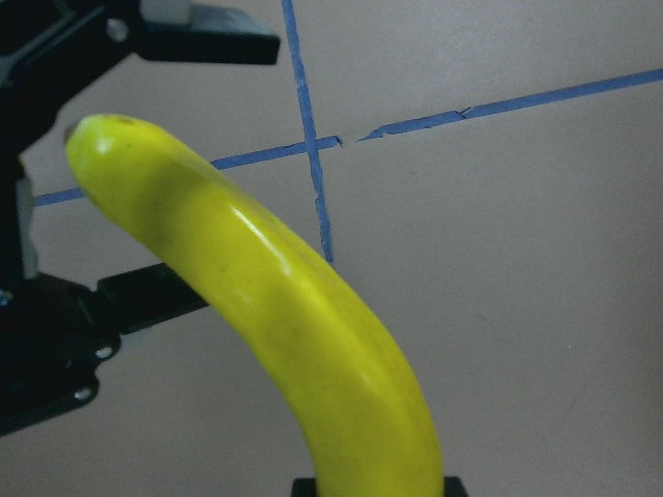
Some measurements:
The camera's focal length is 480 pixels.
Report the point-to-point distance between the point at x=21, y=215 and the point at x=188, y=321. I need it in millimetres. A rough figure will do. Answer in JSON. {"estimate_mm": 289}
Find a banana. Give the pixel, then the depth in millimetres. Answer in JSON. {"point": [312, 342], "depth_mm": 116}
